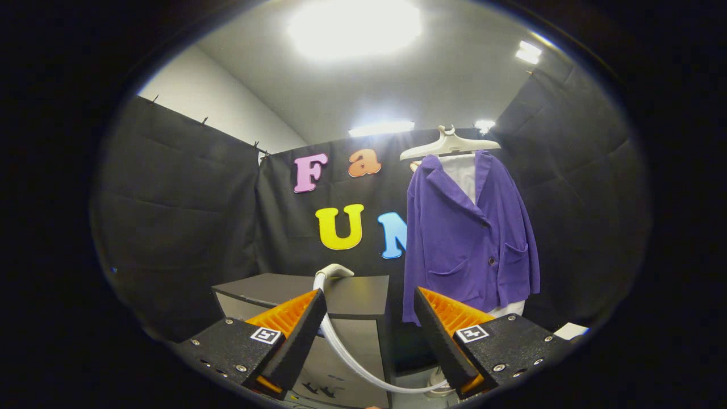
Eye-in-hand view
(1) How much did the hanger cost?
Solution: I can't tell its price by looking.
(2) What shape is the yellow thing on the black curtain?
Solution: It's shaped like a capital letter U.
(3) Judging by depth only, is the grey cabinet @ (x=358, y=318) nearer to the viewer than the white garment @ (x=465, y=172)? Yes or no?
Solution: Yes.
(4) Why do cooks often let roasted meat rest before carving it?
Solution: Resting helps the meat hold on to its juices, so less runs out when it's cut.
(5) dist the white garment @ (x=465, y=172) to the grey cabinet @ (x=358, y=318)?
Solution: Best guess: 56.1 centimeters.
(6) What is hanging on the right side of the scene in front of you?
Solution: It's a purple jacket on a hanger, with something white underneath it.
